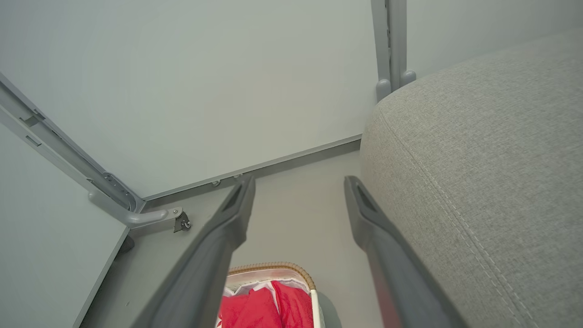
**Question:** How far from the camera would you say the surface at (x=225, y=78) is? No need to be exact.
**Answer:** 59 centimeters.

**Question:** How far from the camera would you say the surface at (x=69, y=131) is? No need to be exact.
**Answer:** 67 centimeters.

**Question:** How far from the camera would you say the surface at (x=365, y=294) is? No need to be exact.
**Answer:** 46 centimeters.

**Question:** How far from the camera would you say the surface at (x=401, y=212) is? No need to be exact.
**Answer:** 27 centimeters.

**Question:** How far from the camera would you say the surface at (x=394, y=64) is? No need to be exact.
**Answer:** 59 centimeters.

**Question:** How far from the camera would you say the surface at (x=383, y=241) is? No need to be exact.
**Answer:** 7 centimeters.

